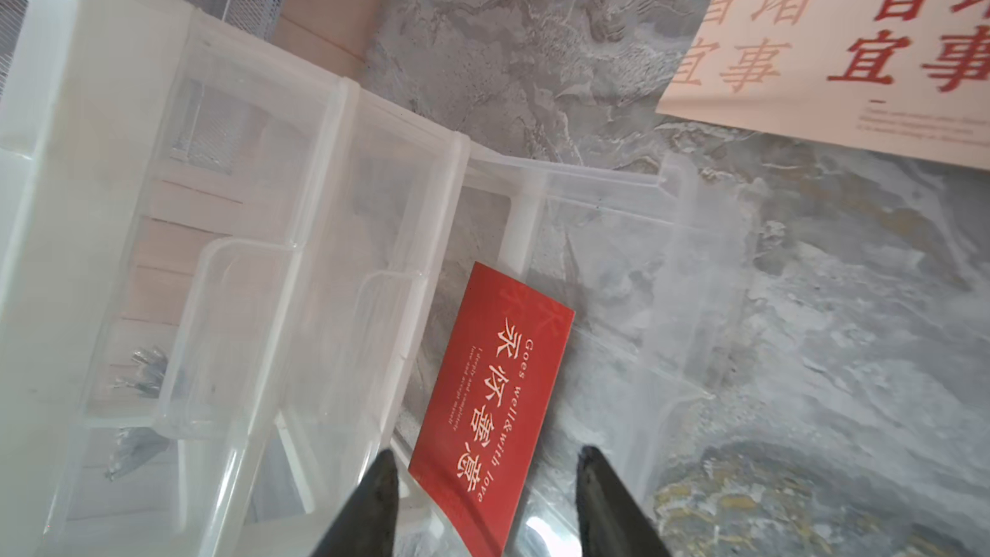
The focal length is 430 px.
Quick one: depth of the red postcard at pixel 494,416 in inches? -> 10.2 inches
Tell me whether the jaws would still fall short of the beige postcard at pixel 935,33 once pushed 2 inches along their axis. True or false? -> true
Sideways move to line up with the beige postcard at pixel 935,33, please. I need it in inches. -> right by 5.9 inches
